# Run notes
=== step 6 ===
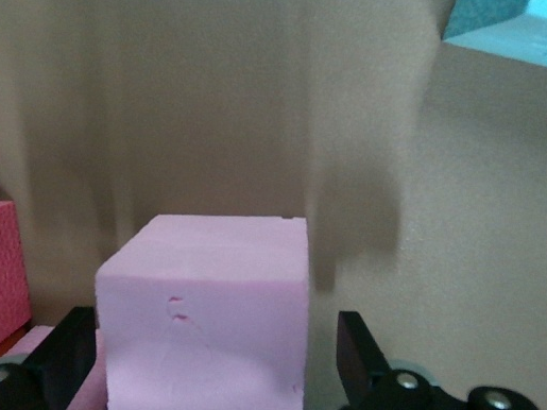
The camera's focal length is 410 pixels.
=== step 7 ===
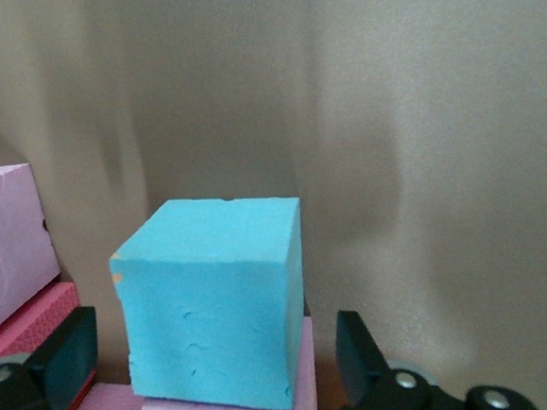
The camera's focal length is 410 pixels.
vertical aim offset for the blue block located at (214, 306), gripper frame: Up 2.2cm
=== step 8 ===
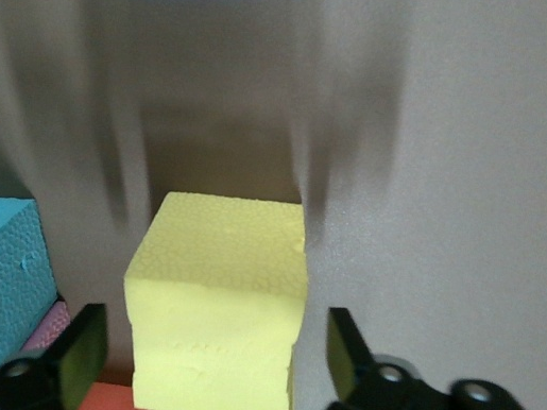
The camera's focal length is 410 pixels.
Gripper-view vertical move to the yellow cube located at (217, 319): Up
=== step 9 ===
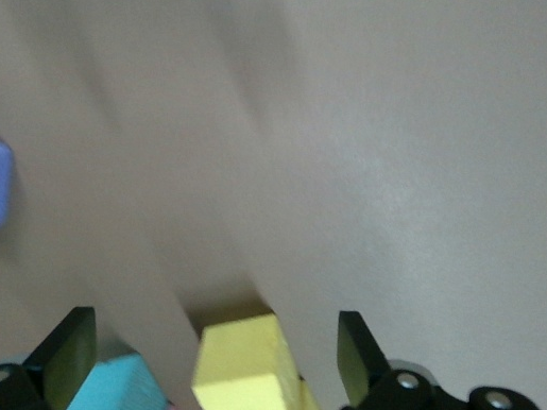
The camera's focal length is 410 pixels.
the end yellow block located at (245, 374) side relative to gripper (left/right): Right
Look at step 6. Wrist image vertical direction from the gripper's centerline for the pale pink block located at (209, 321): Up
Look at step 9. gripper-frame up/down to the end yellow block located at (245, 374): Down 7.6cm
